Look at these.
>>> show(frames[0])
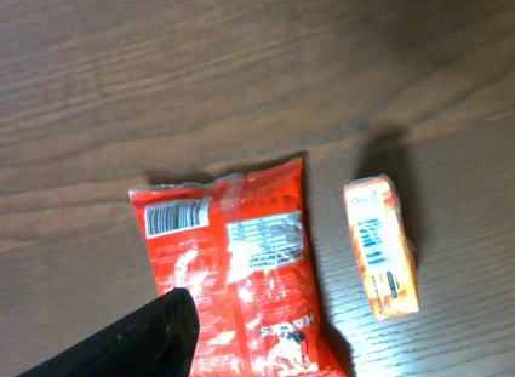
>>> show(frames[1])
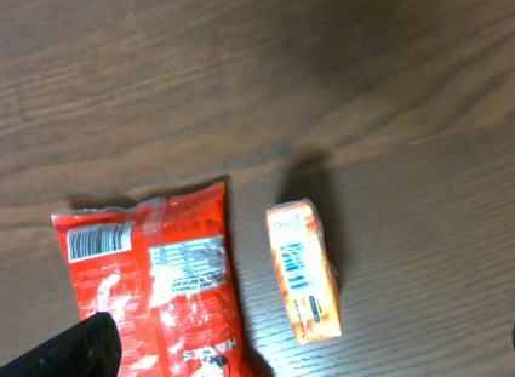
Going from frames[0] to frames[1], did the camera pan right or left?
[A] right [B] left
[A]
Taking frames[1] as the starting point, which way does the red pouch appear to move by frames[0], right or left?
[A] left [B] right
[B]
